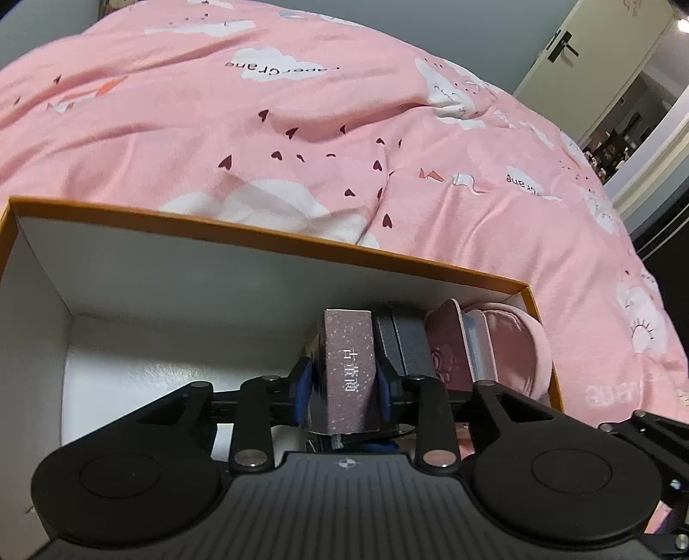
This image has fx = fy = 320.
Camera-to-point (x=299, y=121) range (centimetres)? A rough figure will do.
31 centimeters.
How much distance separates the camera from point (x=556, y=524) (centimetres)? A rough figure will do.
3 centimeters.
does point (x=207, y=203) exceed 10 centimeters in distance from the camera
Yes.
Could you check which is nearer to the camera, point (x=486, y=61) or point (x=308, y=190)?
Point (x=308, y=190).
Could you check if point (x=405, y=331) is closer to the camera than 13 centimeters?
No.
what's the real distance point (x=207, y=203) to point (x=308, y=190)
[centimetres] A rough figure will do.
9 centimeters.
